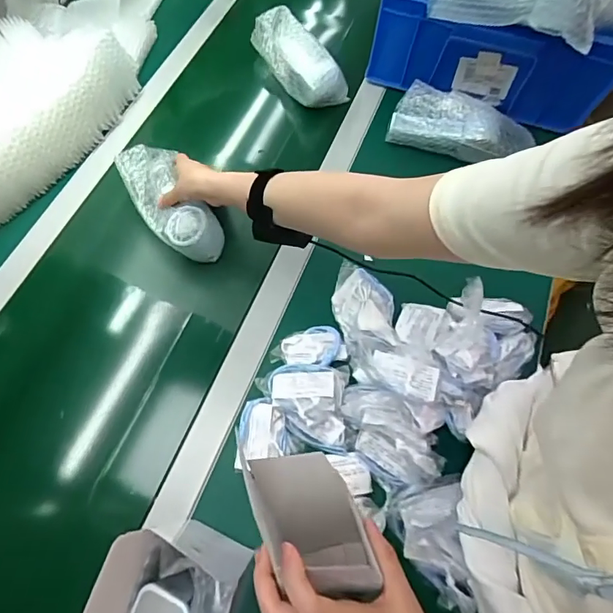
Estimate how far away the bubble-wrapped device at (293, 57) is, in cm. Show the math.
Opposite edges: (261, 13), (334, 106)
Physical size ~ 19.5 cm
Size in the image = sqrt((334 - 261)**2 + (106 - 13)**2) = 118 px
Focal length ~ 450 px
Depth = focal length * physical size / size in the image = 450 * 19.5 / 118 = 74.4 cm
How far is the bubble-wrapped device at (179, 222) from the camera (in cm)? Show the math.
Opposite edges: (135, 145), (209, 263)
Physical size ~ 19.3 cm
Size in the image = sqrt((209 - 135)**2 + (263 - 145)**2) = 139 px
Depth = focal length * physical size / size in the image = 450 * 19.3 / 139 = 62.5 cm
